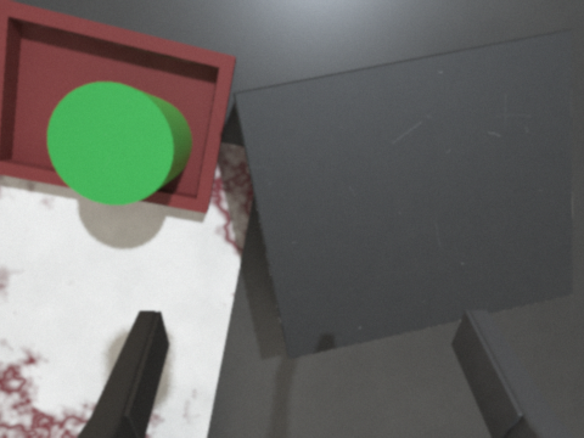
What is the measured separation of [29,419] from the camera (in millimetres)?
242

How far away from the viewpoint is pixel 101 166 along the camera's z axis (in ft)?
0.496

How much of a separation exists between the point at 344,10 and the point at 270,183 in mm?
111

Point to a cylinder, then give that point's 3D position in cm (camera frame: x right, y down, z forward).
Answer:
(117,142), at (-6.9, -3.0, 15.0)

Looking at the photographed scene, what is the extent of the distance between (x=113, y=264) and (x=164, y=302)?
0.038 m

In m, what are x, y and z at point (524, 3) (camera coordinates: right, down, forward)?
(0.133, -0.124, 0.226)

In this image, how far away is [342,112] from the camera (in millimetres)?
176

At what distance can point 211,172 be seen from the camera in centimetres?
20.7

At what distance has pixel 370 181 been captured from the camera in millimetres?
185

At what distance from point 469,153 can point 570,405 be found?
0.778 feet

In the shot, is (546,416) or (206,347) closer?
(546,416)

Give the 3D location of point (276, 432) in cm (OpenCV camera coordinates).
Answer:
(-1.1, 14.9, 26.9)

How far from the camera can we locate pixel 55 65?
0.645 feet

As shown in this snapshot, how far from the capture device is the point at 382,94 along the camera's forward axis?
176 millimetres

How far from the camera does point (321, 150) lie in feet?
0.584

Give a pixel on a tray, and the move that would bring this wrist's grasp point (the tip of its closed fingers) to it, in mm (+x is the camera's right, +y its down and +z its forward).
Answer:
(74, 59), offset (-118, -113, 90)

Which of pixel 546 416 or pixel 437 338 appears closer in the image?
pixel 546 416

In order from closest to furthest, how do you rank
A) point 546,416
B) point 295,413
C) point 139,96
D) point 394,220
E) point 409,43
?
point 546,416 → point 139,96 → point 394,220 → point 409,43 → point 295,413

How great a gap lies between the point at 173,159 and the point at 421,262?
0.424ft
